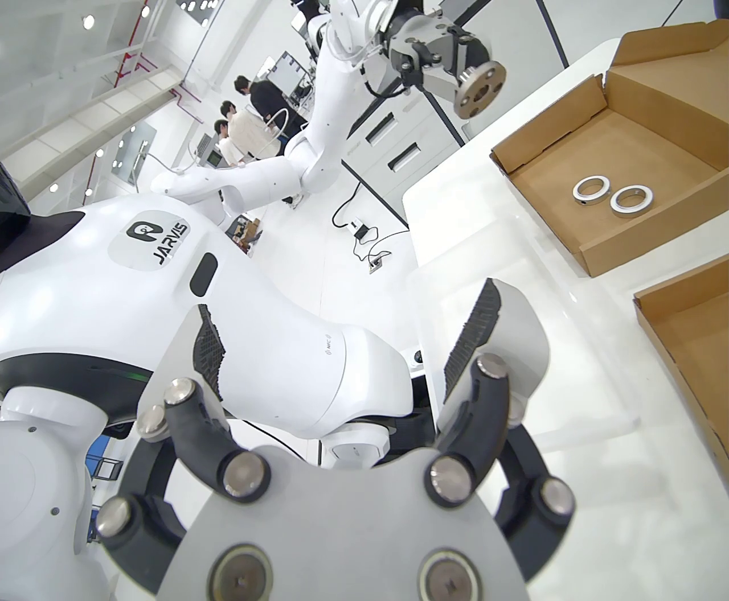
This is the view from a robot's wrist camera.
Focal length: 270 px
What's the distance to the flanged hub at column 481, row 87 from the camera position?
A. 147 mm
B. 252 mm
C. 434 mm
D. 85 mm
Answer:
B. 252 mm
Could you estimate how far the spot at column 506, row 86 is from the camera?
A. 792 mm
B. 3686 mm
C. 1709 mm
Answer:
A. 792 mm
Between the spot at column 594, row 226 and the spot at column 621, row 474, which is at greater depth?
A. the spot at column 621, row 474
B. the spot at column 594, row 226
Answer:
B. the spot at column 594, row 226
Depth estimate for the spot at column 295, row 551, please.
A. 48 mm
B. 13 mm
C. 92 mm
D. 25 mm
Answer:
A. 48 mm
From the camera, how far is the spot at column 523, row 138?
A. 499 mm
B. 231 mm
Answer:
A. 499 mm
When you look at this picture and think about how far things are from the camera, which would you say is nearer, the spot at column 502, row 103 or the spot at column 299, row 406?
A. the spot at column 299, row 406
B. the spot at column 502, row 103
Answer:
A. the spot at column 299, row 406
